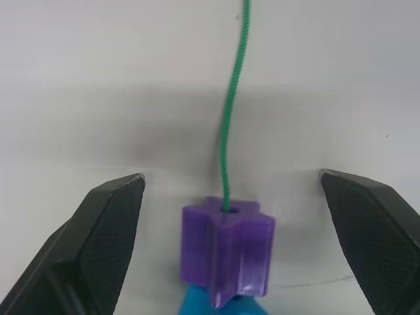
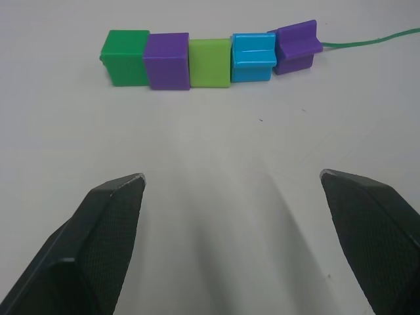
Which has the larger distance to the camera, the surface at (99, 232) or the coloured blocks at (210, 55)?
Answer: The coloured blocks at (210, 55).
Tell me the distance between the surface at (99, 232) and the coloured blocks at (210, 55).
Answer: 15 centimeters.
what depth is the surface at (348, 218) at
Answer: 8 centimeters.
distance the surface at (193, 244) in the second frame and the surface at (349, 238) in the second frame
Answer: 8 centimeters.
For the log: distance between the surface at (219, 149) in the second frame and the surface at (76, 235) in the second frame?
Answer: 12 centimeters.
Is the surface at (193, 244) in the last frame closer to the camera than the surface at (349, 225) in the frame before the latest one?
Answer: No.
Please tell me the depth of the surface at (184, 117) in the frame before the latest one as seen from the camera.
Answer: 10 centimeters.
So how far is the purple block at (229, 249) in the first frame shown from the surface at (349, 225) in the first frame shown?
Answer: 4 centimeters.
